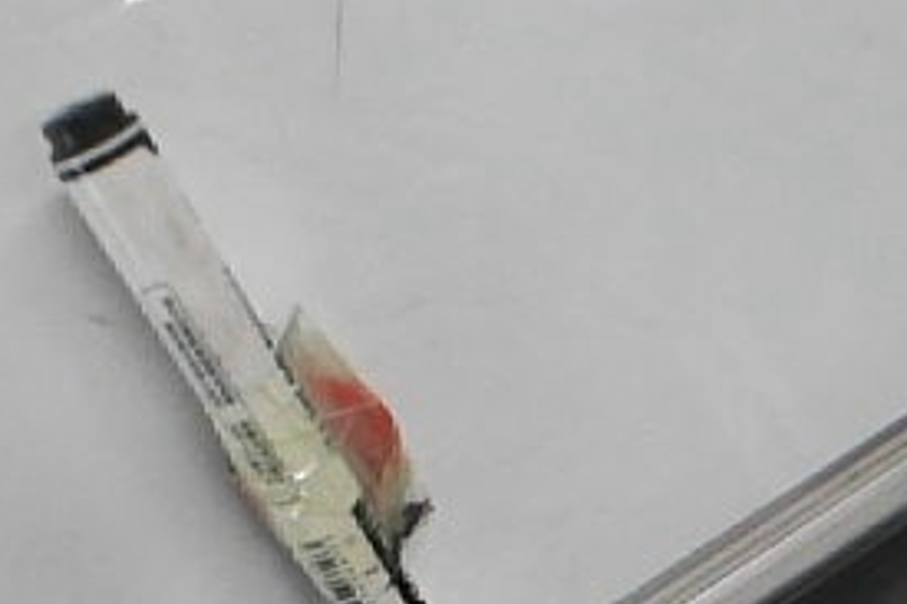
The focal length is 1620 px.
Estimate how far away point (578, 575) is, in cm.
33.1
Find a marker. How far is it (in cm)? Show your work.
Pixel: (301, 486)
Endpoints: (227, 455), (309, 405)
Size in the image = √((309 − 227)² + (455 − 405)²) = 96 px
True size ≈ 1.6 cm
Distance = focal length × true size ÷ size in the image = 1620 × 1.6 ÷ 96 = 27.0 cm
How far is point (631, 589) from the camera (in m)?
0.336
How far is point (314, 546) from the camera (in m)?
0.283
